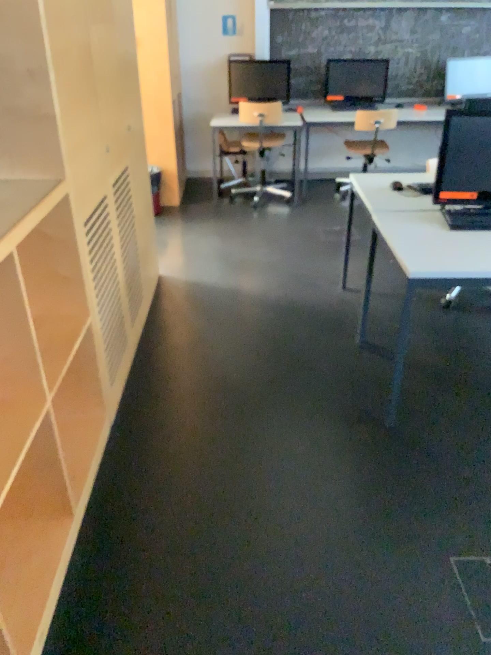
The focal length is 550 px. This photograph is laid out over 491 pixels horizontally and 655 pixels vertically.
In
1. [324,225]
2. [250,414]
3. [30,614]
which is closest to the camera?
[30,614]

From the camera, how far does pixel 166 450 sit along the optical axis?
225 cm

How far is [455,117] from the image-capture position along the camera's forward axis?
2.28 m

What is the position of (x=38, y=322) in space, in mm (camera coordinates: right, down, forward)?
(-711, 7, 1907)

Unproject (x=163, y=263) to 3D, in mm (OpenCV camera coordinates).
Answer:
(-583, -410, 3986)

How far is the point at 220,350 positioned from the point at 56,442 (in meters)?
1.28

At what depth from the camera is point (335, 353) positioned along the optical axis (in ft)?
9.52

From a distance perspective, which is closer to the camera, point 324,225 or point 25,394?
point 25,394

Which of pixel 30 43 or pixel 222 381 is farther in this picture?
pixel 222 381

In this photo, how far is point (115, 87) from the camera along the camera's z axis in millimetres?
2631

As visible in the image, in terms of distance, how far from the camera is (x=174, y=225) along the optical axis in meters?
4.73

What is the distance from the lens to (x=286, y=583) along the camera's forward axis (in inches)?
67.4

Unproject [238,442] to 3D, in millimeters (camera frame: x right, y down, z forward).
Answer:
(-27, 507, 2293)

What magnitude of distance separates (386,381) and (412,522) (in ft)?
2.86

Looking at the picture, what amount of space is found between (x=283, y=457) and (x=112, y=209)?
138cm

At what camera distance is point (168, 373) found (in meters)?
2.74

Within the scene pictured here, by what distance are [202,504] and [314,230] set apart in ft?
10.0

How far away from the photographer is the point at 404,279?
6.74ft

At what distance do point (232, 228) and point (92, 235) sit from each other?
2.60 meters

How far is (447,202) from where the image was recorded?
2.40 meters

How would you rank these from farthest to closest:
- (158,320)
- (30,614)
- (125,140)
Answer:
(158,320) → (125,140) → (30,614)

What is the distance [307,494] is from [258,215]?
3346mm

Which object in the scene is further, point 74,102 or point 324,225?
point 324,225
